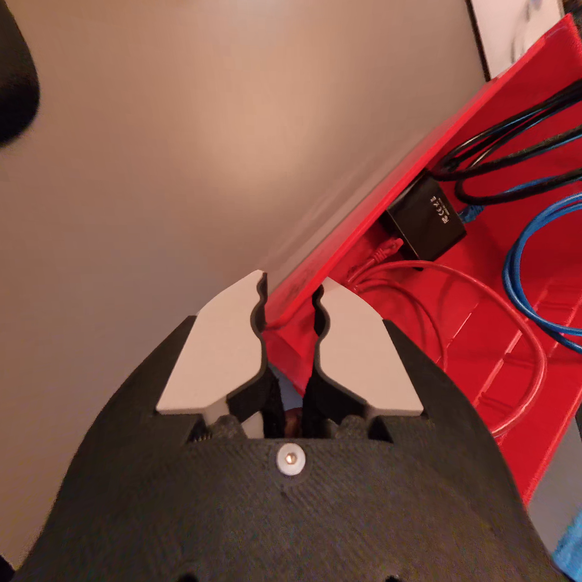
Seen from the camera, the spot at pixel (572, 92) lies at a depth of 14.3 cm.
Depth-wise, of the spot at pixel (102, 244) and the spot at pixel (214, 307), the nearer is the spot at pixel (214, 307).
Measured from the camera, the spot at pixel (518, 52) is 28.9 cm away.
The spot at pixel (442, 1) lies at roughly 25.6 cm from the camera.
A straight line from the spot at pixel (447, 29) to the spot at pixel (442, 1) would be 2.7 cm long.
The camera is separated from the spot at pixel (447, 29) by 26.0 cm.
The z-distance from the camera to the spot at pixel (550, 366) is 20.3 cm.
